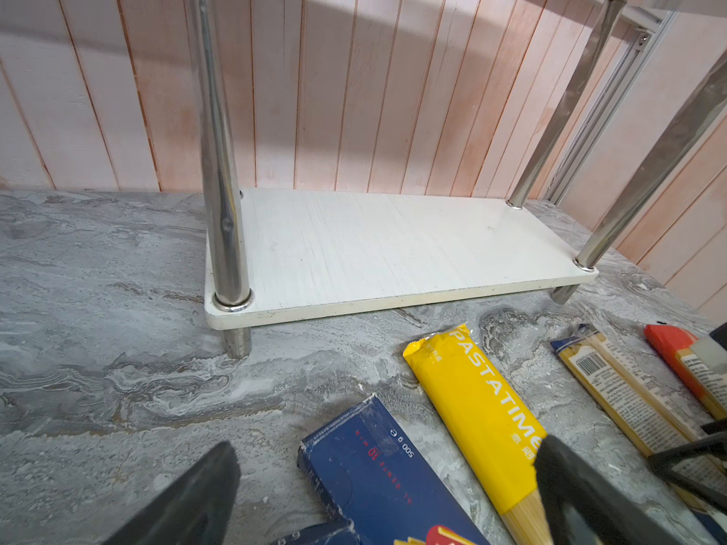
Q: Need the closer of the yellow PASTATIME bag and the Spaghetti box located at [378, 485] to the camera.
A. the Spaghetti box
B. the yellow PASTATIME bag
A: A
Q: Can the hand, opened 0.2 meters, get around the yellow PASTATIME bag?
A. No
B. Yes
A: B
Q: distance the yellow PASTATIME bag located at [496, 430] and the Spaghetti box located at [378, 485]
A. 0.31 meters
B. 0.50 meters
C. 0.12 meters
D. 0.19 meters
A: C
